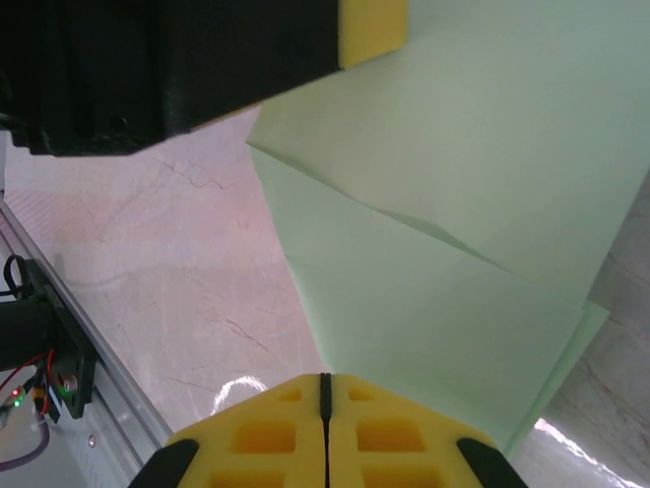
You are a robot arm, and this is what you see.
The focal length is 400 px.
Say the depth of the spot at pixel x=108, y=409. roughly 314 millimetres
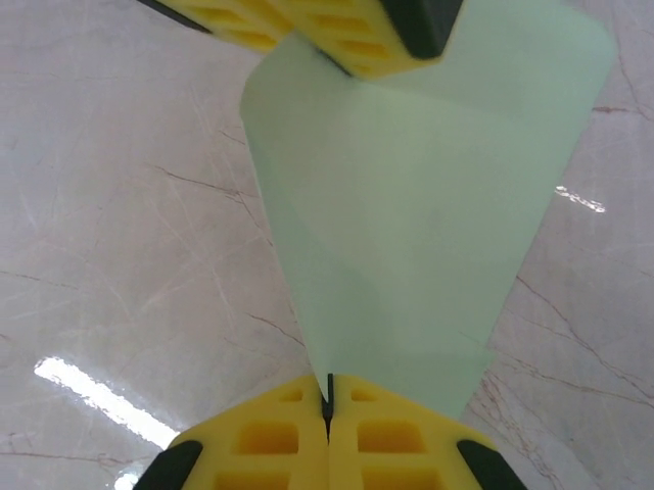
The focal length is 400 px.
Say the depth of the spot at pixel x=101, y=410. roughly 108 millimetres
